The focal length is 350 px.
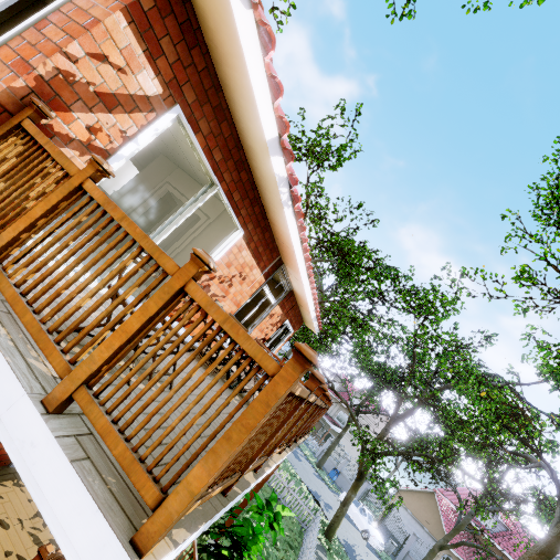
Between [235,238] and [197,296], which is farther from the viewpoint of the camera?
[235,238]

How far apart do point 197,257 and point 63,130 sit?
2.13 meters

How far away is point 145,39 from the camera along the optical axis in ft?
9.89

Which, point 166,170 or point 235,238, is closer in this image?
point 235,238

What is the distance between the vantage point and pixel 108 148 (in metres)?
3.47

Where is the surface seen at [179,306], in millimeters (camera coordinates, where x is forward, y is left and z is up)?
(6491, 1804, -447)

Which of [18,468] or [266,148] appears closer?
[18,468]

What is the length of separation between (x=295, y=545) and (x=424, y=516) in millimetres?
24913

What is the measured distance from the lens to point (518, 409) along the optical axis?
38.6 feet

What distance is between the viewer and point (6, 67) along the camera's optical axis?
2650 mm

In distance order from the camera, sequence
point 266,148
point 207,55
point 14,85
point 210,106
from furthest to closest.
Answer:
point 266,148, point 210,106, point 207,55, point 14,85

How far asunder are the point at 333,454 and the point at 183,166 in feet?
148

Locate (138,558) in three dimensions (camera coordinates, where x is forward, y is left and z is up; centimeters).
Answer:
(158, 58, -114)

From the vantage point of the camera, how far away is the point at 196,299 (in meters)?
1.95

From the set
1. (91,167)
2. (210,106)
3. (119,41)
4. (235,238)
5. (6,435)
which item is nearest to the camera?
(6,435)

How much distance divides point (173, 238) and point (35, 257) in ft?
35.4

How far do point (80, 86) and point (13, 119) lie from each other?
587 mm

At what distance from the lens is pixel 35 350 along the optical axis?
2236 mm

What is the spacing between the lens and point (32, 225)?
7.58 ft

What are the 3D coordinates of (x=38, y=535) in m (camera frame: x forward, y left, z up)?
(5.29, 3.34, -3.49)

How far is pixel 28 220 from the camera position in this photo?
2.30 m

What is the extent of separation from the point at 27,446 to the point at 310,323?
1205 cm

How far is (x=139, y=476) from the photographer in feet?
5.57
